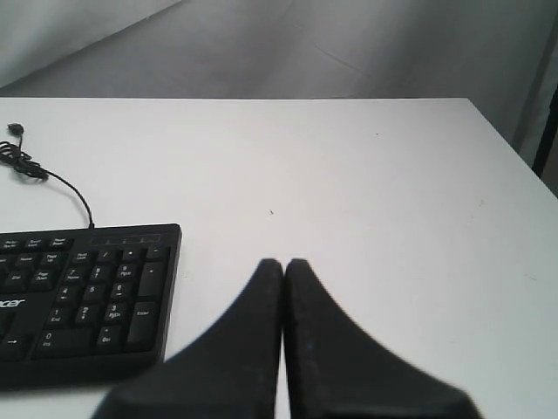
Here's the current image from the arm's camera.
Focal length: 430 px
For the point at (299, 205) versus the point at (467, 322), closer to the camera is the point at (467, 322).
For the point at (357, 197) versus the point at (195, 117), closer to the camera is the point at (357, 197).
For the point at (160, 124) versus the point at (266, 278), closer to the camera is the point at (266, 278).
